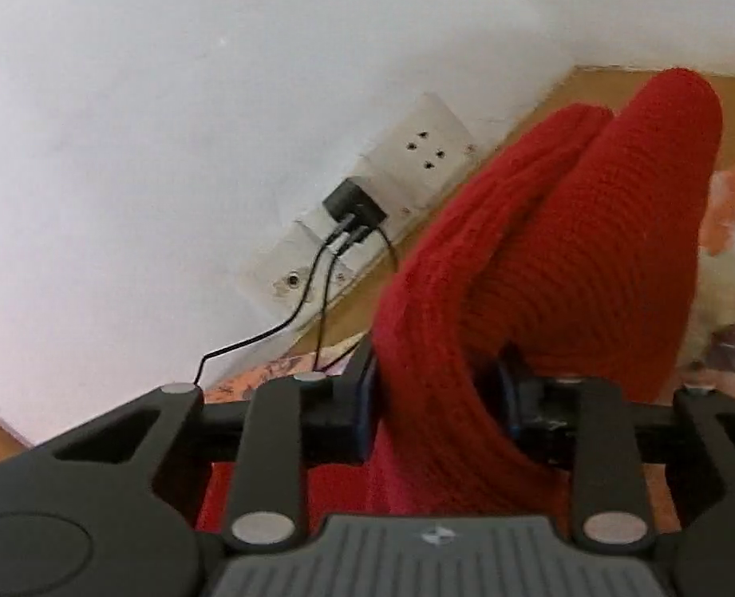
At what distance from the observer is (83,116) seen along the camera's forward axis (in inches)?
20.14

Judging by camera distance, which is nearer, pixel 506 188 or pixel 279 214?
pixel 506 188

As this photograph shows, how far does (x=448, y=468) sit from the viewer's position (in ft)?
0.366

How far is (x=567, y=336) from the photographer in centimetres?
12.9

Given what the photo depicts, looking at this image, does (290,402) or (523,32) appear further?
(523,32)

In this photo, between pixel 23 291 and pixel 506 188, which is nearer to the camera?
pixel 506 188

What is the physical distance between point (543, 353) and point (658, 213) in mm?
48

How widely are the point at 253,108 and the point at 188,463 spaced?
1.678 ft

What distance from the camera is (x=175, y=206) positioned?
565mm

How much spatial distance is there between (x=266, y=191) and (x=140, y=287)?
0.546ft

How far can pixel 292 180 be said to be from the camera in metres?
0.579

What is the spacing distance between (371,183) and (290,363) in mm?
194

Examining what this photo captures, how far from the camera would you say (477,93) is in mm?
583

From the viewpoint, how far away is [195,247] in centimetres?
58.4

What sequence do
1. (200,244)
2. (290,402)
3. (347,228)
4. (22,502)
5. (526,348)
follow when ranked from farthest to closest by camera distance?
(200,244)
(347,228)
(526,348)
(290,402)
(22,502)

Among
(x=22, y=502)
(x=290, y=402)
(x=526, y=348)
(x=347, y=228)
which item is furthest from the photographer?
(x=347, y=228)

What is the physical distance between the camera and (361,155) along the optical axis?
1.905ft

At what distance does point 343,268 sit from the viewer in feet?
2.012

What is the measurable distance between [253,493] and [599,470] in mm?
43

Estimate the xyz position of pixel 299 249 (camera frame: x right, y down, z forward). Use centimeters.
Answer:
(-6.8, -4.9, 60.0)

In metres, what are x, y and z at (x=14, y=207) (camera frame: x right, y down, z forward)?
(-0.361, -0.078, 0.527)

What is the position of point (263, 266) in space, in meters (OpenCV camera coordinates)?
(-0.105, -0.030, 0.600)
